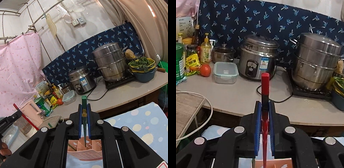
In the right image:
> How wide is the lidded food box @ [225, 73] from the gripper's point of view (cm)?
14.8
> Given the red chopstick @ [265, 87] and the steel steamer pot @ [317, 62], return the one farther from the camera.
steel steamer pot
